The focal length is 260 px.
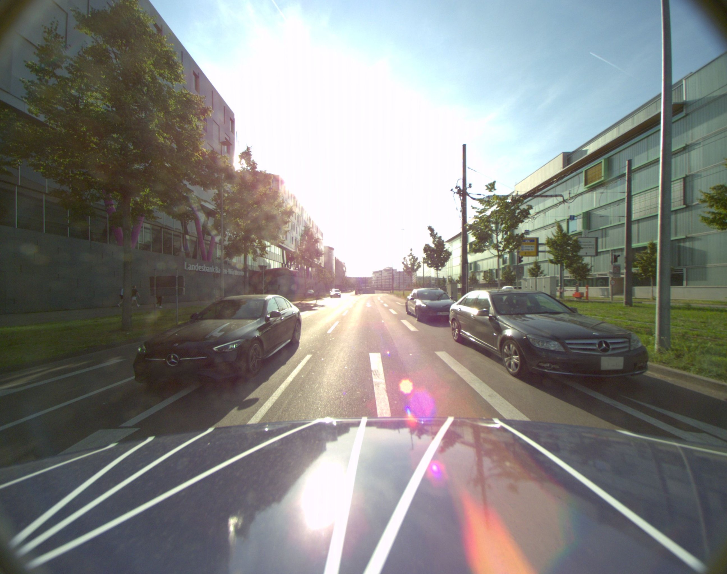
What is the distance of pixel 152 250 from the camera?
25577 mm

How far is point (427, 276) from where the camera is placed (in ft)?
208

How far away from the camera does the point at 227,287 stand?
36.5 metres

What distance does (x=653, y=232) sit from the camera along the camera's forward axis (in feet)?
111

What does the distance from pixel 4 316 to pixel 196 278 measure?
15.9 meters

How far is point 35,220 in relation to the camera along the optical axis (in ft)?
55.0

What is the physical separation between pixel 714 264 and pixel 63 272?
193ft

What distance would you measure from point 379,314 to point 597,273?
149 feet

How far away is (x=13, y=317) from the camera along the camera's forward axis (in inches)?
543

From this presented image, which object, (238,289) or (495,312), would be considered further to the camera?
(238,289)

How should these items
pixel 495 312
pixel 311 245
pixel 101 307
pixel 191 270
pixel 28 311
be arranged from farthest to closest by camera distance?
1. pixel 311 245
2. pixel 191 270
3. pixel 101 307
4. pixel 28 311
5. pixel 495 312

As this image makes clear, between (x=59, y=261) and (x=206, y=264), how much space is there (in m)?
15.2

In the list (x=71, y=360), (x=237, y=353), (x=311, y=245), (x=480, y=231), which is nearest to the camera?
(x=237, y=353)

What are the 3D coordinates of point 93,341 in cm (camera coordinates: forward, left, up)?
(842, 894, -172)

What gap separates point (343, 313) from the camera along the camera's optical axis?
16.8 metres

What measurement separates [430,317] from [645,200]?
44.3 meters

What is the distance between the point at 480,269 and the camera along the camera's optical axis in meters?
74.1

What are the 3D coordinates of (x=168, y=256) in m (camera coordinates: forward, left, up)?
(25.57, 19.71, 3.36)

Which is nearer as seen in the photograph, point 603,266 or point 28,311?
point 28,311

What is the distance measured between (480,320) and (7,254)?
23956mm

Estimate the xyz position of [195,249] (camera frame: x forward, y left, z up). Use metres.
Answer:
(31.73, 21.01, 4.97)

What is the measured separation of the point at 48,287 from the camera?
1593cm

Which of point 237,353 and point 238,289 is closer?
point 237,353
